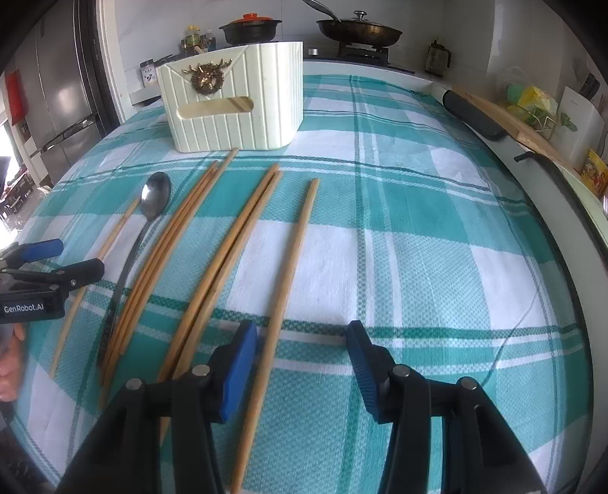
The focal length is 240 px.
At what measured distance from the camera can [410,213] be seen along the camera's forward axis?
18.3 centimetres

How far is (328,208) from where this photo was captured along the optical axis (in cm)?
18.4

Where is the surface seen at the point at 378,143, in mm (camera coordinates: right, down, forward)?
(92, -128, 261)

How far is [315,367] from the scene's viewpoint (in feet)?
0.36

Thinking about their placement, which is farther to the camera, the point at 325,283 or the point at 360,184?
the point at 360,184

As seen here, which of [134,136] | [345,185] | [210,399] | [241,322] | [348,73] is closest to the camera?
[210,399]

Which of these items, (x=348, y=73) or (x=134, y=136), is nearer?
(x=134, y=136)

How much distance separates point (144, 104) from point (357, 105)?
0.77 metres

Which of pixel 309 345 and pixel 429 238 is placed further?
pixel 429 238

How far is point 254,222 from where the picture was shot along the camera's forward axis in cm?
17.1

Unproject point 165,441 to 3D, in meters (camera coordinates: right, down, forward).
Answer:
(-0.072, 0.099, 0.074)

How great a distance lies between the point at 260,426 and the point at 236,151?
0.25 meters

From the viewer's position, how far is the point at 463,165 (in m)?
0.25

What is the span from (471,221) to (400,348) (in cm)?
14.7

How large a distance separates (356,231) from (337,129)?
18.6 centimetres

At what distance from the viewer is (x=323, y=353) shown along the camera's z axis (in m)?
0.11

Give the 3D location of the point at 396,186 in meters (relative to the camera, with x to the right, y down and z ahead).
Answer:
(0.087, -0.057, 0.205)

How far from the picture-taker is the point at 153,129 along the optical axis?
346mm

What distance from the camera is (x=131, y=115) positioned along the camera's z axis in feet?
1.99

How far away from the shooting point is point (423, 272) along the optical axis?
146 mm

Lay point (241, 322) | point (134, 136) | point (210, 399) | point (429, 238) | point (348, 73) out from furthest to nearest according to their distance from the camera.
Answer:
point (348, 73) > point (134, 136) > point (429, 238) > point (241, 322) > point (210, 399)

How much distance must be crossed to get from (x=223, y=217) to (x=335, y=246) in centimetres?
9.0

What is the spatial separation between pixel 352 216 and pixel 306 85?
0.48 meters
